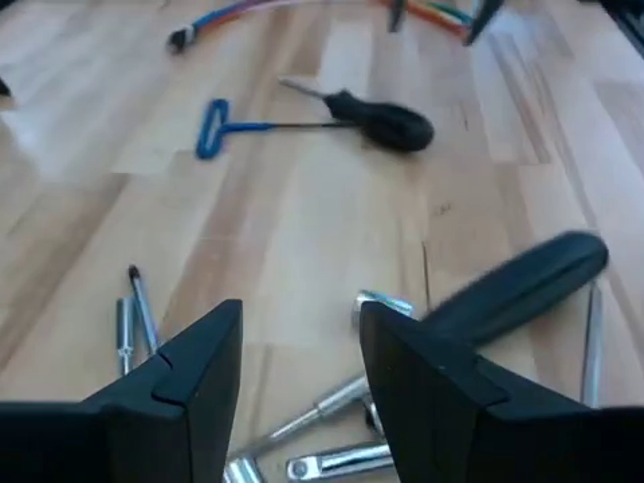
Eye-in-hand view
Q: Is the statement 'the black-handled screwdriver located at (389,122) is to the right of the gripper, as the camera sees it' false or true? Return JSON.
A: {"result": "true"}
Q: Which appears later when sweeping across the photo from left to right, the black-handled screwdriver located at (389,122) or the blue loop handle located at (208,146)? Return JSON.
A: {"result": "the black-handled screwdriver"}
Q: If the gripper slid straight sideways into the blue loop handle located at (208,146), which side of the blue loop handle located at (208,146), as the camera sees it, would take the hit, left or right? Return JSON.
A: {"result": "right"}
